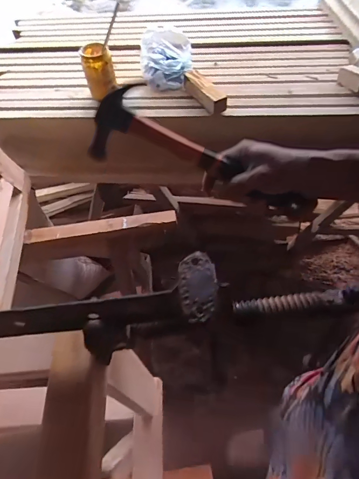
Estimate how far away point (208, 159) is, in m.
0.459
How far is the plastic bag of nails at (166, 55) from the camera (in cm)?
114.0
